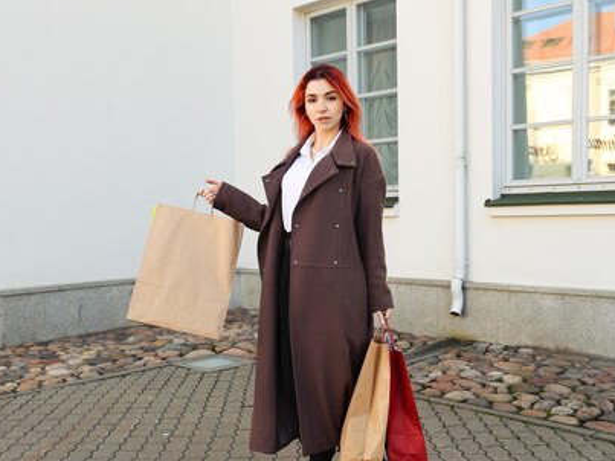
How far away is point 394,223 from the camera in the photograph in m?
7.27

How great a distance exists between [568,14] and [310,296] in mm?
4378

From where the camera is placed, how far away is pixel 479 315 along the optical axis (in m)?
6.60

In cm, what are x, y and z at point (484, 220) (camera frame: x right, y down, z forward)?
(155, -9, 657)

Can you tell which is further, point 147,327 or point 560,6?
point 147,327

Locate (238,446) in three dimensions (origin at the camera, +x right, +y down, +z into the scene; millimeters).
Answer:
(-391, 1226, 4200)

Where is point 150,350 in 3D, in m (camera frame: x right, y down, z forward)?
(-1.46, 1.11, 6.85)

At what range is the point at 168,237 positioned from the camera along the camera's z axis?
3.27 m

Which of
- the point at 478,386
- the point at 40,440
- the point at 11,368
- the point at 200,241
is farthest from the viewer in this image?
the point at 11,368

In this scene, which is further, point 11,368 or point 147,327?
point 147,327

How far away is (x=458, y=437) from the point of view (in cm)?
423

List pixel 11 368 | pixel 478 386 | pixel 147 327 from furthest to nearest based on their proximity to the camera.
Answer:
pixel 147 327 → pixel 11 368 → pixel 478 386

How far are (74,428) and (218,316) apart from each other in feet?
6.22

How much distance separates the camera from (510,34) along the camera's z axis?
6.54m

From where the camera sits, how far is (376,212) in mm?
3120

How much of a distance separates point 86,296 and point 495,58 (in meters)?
4.60

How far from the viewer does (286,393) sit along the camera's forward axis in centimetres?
316

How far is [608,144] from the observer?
6.00 metres

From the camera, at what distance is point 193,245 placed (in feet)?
10.8

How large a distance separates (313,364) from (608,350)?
144 inches

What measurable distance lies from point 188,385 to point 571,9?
4.32 m

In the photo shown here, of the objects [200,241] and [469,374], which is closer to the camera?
[200,241]

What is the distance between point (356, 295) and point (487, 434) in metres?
1.72
